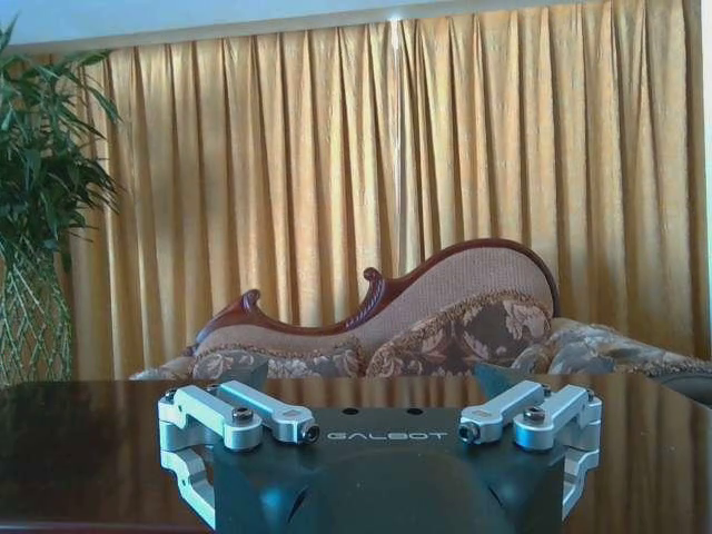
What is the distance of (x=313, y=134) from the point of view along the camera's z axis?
2.52 meters

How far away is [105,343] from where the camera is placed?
2.67 metres

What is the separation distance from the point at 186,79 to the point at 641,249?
2.79 metres

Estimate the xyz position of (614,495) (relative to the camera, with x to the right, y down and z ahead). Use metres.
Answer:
(0.244, 0.210, 0.400)

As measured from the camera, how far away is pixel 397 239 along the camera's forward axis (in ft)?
8.16

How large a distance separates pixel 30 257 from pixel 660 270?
319.0 cm

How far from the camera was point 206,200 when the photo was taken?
8.534 feet

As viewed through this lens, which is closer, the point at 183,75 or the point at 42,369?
the point at 42,369

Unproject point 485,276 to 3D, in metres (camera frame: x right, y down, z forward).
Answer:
(0.576, 0.029, 1.865)

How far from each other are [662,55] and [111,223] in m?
3.29

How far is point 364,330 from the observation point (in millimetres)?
1948

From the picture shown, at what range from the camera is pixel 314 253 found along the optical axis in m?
2.52

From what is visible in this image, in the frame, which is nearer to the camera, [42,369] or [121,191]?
[42,369]

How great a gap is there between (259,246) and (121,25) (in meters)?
1.34

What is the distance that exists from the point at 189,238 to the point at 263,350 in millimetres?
1133

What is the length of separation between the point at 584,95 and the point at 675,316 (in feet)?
4.32

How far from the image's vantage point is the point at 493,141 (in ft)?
8.07

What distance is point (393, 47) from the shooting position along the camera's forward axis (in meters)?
2.46

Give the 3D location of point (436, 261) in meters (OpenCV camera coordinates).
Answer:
(0.383, -0.034, 1.954)

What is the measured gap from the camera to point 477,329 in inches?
65.10
